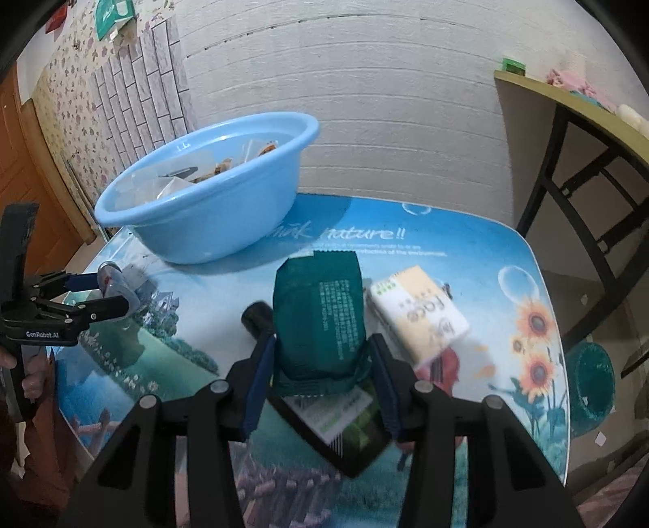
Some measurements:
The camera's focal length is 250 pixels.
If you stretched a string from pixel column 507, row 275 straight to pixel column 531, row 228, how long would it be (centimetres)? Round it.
72 cm
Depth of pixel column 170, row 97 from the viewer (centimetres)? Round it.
58 cm
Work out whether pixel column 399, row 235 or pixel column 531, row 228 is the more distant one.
pixel column 531, row 228
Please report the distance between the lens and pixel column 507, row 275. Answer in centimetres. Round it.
19 cm
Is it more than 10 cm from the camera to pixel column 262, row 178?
yes
